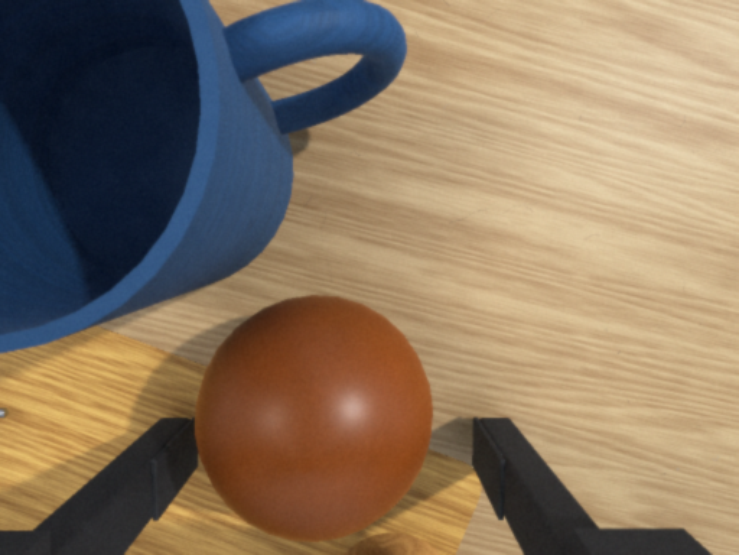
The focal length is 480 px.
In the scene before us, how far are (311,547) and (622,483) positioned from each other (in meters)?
0.119

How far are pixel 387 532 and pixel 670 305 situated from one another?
13.3 centimetres

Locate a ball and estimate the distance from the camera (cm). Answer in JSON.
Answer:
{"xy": [313, 418], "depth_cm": 10.8}

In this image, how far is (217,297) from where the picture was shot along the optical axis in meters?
0.170

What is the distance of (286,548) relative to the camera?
179mm

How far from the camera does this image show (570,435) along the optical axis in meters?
0.179

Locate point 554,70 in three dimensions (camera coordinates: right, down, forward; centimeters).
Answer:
(6.4, -7.1, 16.6)

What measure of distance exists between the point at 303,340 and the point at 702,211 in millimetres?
150

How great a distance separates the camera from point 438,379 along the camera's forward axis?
0.175 meters

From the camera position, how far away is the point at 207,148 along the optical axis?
0.077 m

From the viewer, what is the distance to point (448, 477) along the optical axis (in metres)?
0.179

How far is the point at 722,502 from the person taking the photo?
18.3cm

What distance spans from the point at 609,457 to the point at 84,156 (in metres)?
0.214

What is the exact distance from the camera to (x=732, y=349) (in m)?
0.177

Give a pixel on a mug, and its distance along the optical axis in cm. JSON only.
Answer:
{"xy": [136, 142], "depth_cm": 16.1}

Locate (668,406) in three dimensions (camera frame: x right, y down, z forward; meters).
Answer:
(0.111, 0.048, 0.179)
